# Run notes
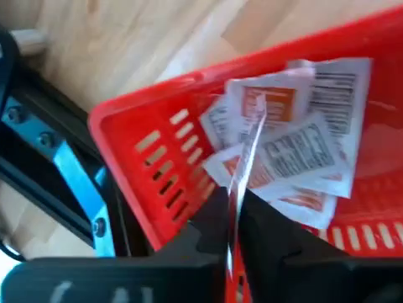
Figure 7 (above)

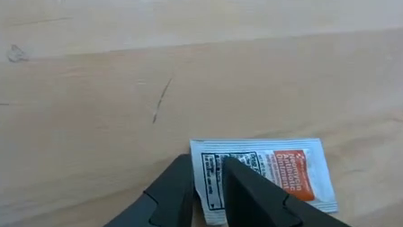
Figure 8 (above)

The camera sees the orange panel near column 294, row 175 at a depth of 11 cm.
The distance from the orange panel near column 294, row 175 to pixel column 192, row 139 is 4 cm.
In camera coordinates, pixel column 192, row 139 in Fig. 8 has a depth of 10 cm.
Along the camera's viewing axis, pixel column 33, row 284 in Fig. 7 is 4 cm out.
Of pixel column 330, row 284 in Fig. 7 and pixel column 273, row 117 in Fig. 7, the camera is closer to pixel column 330, row 284 in Fig. 7.
